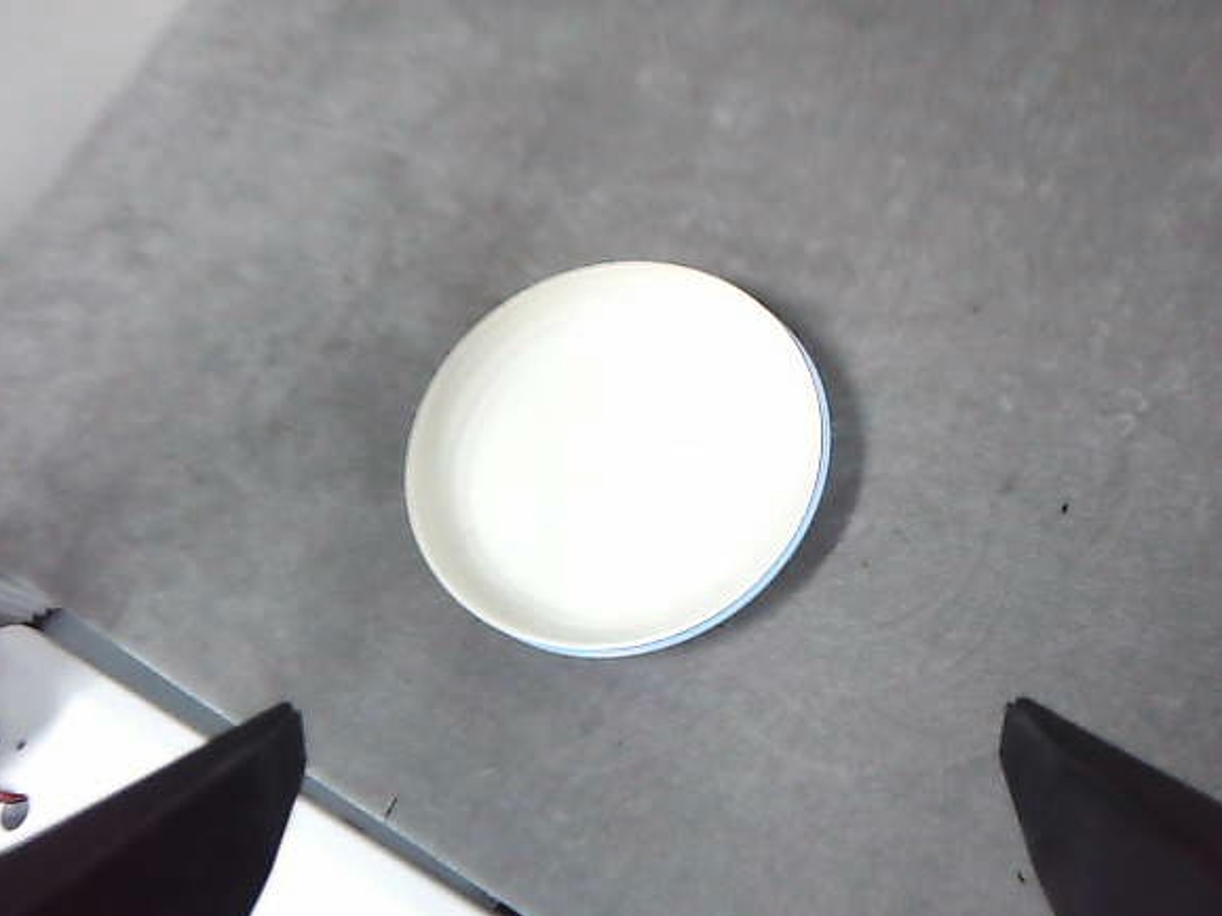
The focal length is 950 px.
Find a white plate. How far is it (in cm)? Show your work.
Position in the image: (619, 448)
Edges: (468, 607), (765, 310)
Apparent span = √((765 − 468)² + (607 − 310)²) = 420 px
Physical span ≈ 19.8 cm
Depth = focal length × physical span ÷ apparent span = 950 × 19.8 ÷ 420 = 44.8 cm
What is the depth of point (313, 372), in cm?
56.8
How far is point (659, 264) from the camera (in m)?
0.476
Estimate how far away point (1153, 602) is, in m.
0.376
